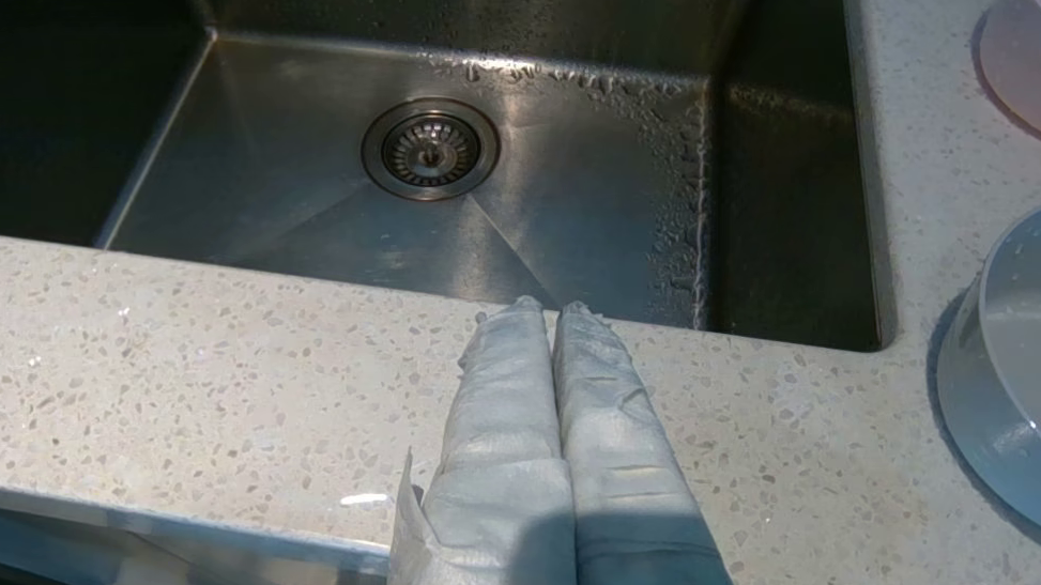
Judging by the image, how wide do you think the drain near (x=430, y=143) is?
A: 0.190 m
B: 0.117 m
B

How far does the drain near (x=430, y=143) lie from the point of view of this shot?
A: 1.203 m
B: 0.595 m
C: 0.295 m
B

